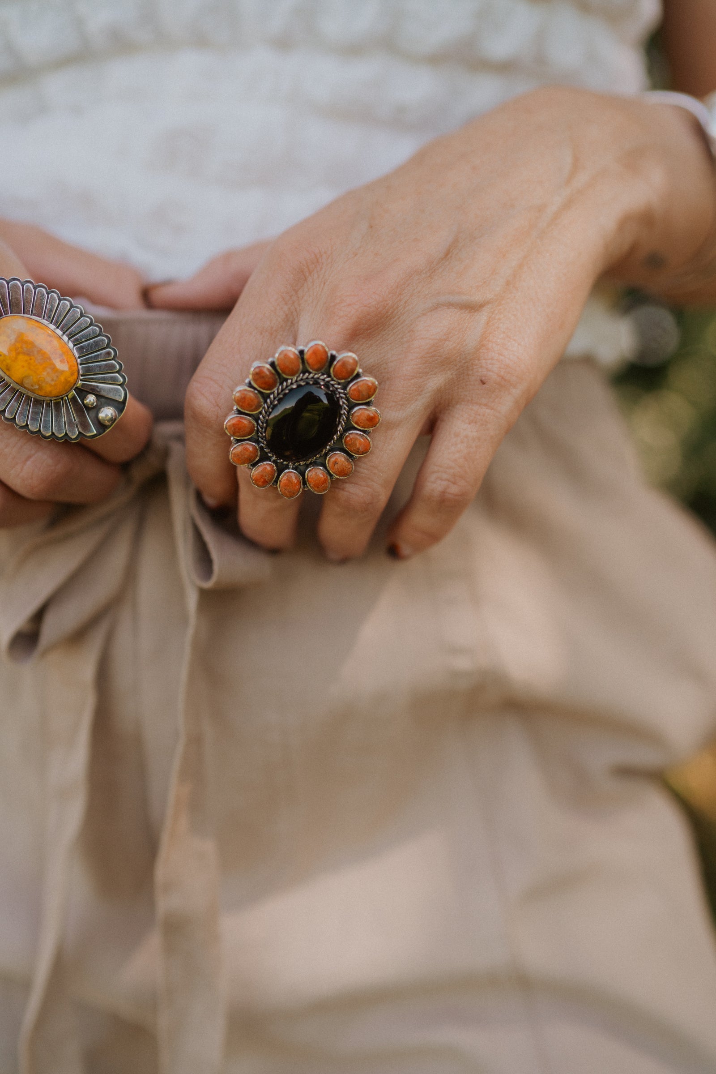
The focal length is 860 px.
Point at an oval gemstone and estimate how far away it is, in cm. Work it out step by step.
Location: (303, 423)
Edges: (276, 456), (329, 392)
Apparent size = √((329 - 276)² + (456 - 392)²) = 83 px
Physical size ≈ 2.2 cm
Distance from the camera = focal length × physical size / apparent size = 860 × 2.2 / 83 = 22.8 cm
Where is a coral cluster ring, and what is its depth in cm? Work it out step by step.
Location: (303, 419)
Edges: (251, 481), (358, 360)
Apparent size = √((358 - 251)² + (481 - 360)²) = 162 px
Physical size ≈ 4.3 cm
Distance from the camera = focal length × physical size / apparent size = 860 × 4.3 / 162 = 22.8 cm
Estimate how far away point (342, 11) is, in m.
0.28
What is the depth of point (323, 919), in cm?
29.5
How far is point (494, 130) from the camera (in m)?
0.27
